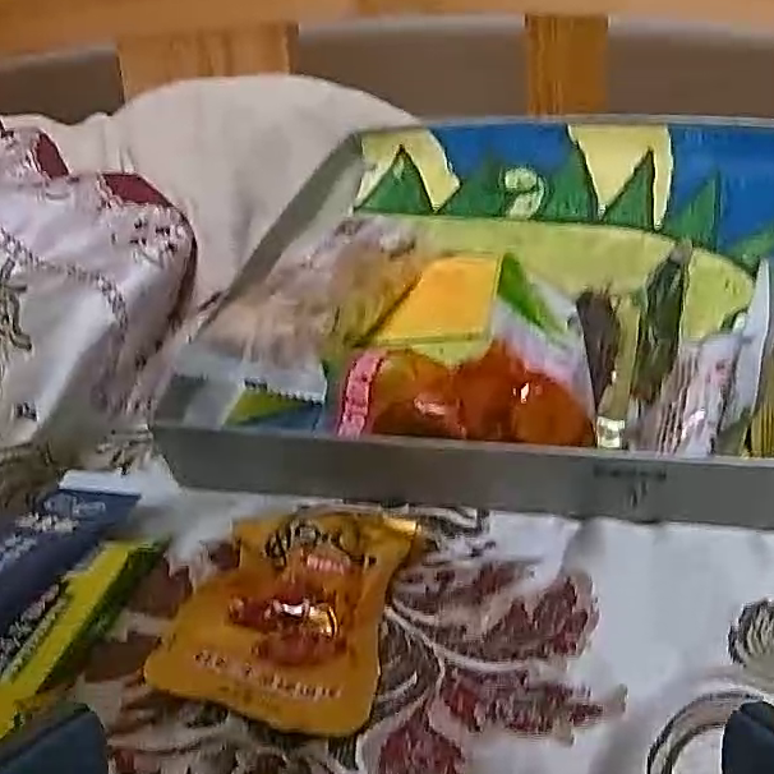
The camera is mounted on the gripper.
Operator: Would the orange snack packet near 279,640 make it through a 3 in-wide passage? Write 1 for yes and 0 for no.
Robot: 1
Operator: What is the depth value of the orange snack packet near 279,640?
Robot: 26.6 cm
